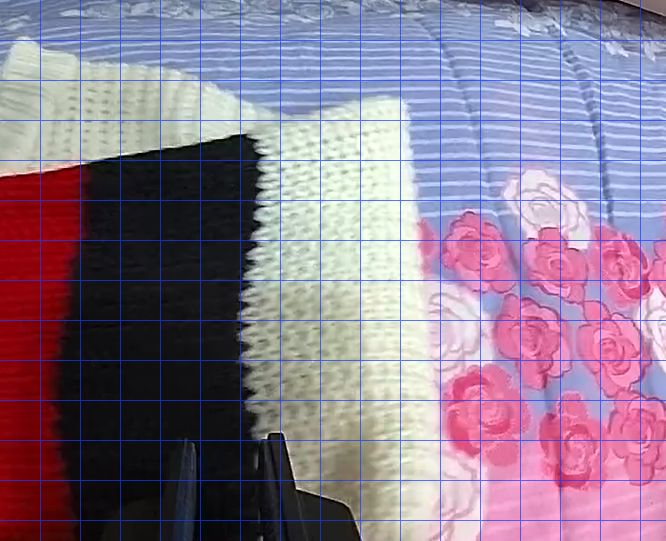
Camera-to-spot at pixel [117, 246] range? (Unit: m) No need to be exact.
0.16m
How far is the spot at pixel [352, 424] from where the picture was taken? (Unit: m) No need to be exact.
0.14m
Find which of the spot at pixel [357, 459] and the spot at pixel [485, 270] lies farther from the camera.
the spot at pixel [485, 270]
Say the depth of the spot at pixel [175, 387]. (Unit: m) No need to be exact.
0.14m
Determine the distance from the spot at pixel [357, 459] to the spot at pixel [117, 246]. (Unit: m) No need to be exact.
0.09m
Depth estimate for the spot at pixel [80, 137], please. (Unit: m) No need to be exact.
0.19m
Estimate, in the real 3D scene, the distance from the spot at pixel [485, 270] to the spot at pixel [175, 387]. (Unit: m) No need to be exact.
0.11m
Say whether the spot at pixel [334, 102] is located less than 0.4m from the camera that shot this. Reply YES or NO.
YES
